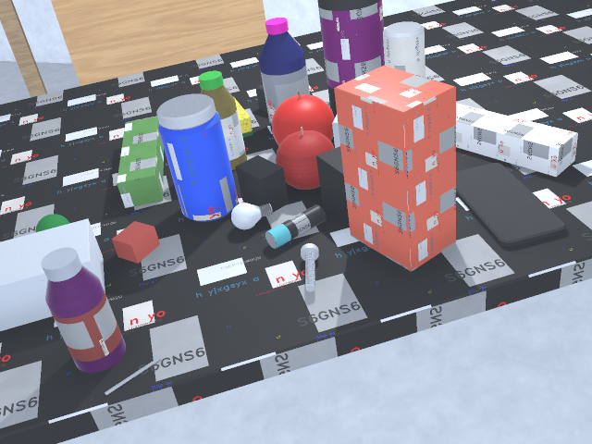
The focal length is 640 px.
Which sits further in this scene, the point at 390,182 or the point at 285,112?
the point at 285,112

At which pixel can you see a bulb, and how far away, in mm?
(249, 215), 723 mm

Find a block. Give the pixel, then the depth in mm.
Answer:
[136,241], 707 mm

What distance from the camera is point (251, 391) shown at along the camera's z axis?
63.25 inches

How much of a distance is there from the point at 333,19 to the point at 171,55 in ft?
5.66

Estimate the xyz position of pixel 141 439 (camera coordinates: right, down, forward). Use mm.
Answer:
(-366, 518, 1531)

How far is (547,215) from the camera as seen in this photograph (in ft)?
2.20

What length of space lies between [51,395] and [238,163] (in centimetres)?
39.8

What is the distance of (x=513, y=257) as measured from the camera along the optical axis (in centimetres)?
63.6

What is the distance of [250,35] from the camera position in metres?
2.51

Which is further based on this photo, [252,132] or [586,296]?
[586,296]

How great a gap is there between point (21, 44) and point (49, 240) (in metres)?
1.65

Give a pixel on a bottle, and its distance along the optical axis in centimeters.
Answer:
(281,66), 86.0 centimeters

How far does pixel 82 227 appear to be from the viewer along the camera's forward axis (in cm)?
69.1

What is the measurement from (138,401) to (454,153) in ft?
1.20

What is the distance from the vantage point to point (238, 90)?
3.573 ft

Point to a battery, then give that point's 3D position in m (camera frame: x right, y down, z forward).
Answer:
(295, 226), at (-0.001, 0.005, 0.702)

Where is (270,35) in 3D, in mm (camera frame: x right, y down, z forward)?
(-34, -249, 860)

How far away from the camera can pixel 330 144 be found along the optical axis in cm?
77.0

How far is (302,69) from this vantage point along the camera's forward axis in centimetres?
87.6

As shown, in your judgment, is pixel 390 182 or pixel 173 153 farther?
pixel 173 153
